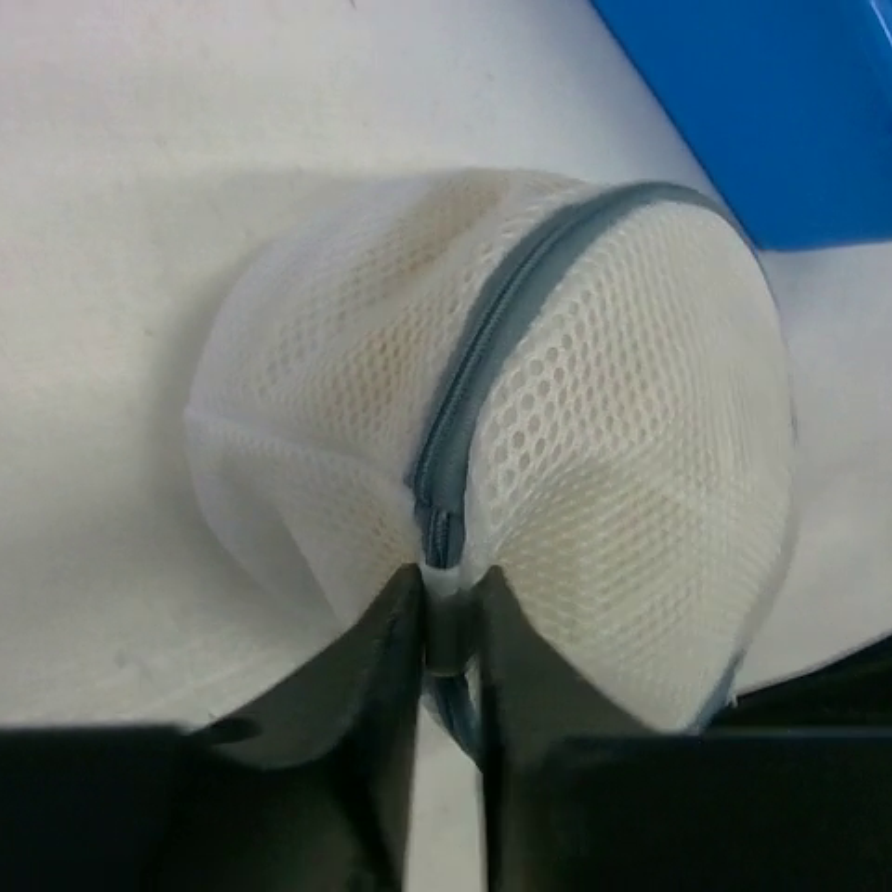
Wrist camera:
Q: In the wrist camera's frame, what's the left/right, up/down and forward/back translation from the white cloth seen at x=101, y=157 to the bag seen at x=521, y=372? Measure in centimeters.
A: 12.9 cm to the right, 7.7 cm down, 8.6 cm back
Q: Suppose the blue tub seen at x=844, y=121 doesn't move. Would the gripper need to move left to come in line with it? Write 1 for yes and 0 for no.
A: 0
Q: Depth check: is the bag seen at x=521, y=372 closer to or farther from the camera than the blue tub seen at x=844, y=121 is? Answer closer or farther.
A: closer
